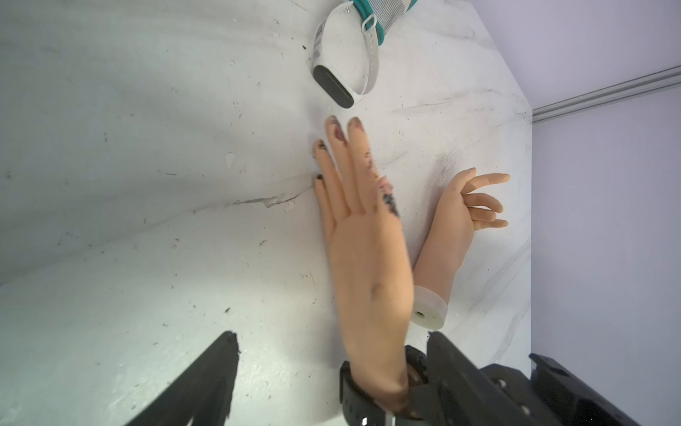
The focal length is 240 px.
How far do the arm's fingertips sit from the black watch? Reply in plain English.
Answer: roughly 0.098 metres
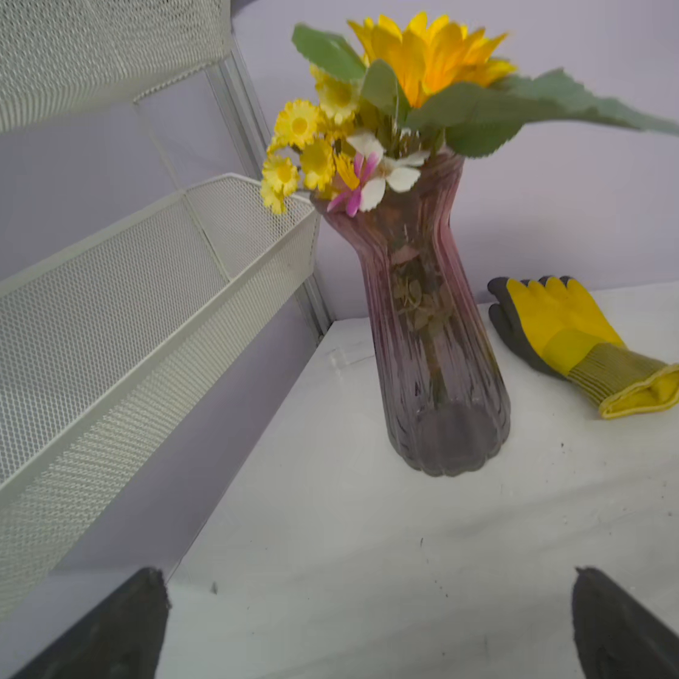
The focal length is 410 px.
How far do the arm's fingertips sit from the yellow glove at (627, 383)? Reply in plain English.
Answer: roughly 0.285 metres
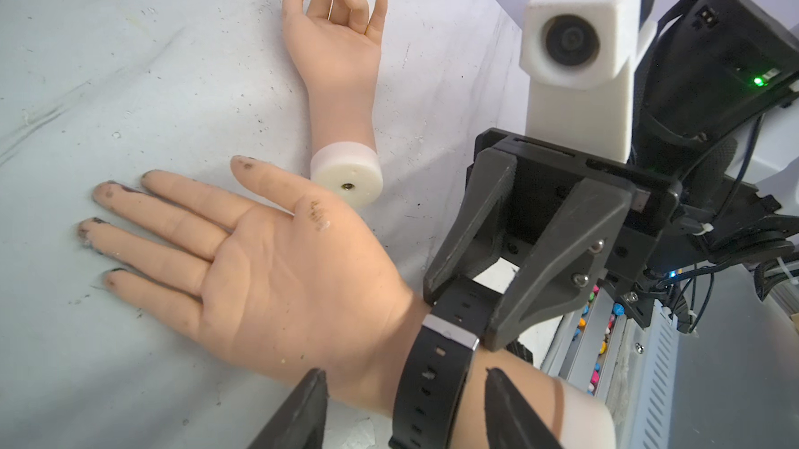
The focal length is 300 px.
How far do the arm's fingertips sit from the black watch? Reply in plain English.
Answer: roughly 0.017 metres
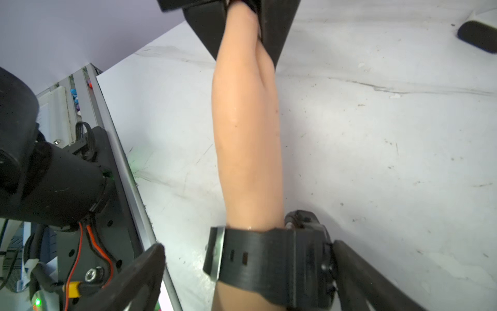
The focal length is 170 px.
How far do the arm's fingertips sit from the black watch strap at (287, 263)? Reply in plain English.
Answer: roughly 0.026 metres
